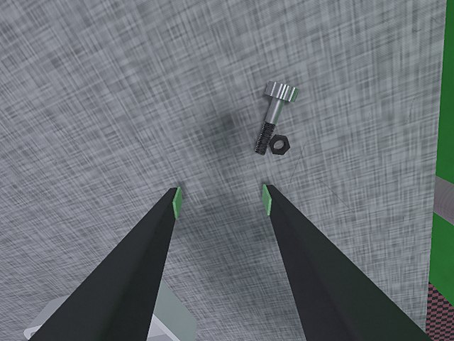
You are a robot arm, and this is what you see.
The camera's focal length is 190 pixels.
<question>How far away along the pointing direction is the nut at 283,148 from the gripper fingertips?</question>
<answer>approximately 0.3 inches</answer>
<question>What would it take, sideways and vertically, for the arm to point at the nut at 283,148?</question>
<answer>right by 1.8 inches, up by 1.3 inches</answer>
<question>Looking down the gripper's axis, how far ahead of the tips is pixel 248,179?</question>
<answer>approximately 0.5 inches</answer>
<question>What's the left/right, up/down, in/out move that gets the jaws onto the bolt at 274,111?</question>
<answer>right by 1.3 inches, up by 2.3 inches, back by 0.0 inches</answer>
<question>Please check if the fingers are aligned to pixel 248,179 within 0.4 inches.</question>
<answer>no</answer>
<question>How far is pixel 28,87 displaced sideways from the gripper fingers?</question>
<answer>left by 5.3 inches</answer>
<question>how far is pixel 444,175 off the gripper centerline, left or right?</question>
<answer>right by 12.0 inches</answer>
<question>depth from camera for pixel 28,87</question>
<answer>approximately 5.3 inches</answer>
